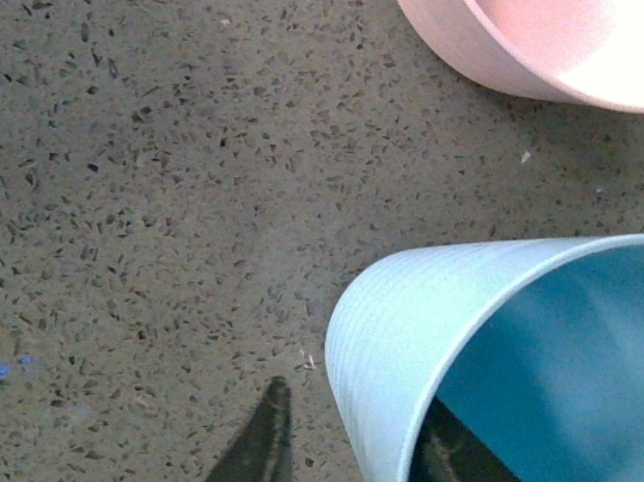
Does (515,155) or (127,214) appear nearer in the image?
(127,214)

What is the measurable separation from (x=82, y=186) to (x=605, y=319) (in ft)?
0.426

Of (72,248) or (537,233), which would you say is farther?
(537,233)

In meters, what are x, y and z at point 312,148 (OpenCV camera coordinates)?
(-0.003, -0.026, 0.157)

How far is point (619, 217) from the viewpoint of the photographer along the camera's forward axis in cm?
19.1

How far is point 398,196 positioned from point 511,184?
0.038m

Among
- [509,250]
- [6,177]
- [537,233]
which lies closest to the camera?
[509,250]

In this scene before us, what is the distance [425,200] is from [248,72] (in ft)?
0.206

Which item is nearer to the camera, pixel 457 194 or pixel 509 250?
pixel 509 250

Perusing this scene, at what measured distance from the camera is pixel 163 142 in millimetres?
144

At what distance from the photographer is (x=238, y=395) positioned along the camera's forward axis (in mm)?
155

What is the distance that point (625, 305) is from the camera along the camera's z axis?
0.405 feet

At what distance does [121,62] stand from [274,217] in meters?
0.056

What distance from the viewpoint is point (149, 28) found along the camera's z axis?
0.142m

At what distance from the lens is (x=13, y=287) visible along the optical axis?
5.33 inches

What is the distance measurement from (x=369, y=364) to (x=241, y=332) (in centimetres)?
5.7

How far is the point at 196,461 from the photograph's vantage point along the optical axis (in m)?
0.152

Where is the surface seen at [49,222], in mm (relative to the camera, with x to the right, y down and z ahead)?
(-68, -5, 137)

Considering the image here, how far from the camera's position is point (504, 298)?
0.081m

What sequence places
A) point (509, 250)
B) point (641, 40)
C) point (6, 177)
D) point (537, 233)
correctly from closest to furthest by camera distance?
point (509, 250)
point (6, 177)
point (641, 40)
point (537, 233)

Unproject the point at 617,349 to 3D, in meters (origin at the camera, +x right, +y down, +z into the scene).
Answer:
(0.067, 0.025, 0.129)

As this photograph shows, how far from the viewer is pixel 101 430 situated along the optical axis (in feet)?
0.472
